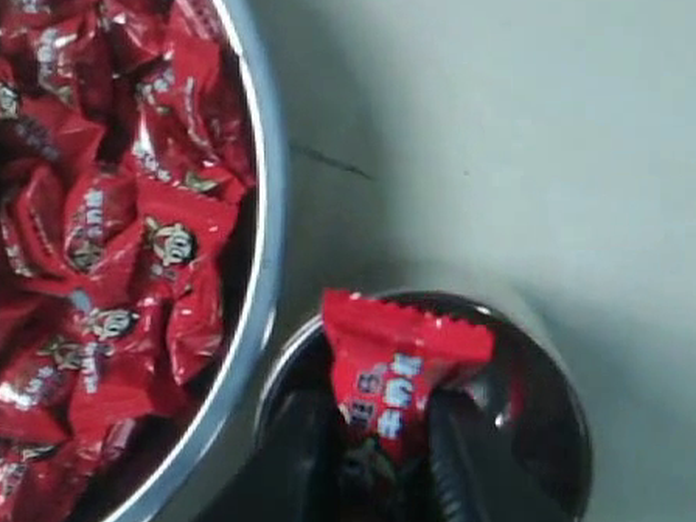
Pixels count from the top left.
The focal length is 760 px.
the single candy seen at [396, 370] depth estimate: 10.5 centimeters
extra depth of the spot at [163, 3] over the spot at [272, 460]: 12.3 centimeters
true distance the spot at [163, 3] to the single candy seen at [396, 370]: 15.4 centimeters
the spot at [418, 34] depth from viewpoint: 22.1 centimeters
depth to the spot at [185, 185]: 21.3 centimeters
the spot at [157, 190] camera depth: 21.3 centimeters
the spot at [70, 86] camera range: 21.3 centimeters
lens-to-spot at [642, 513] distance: 21.9 centimeters
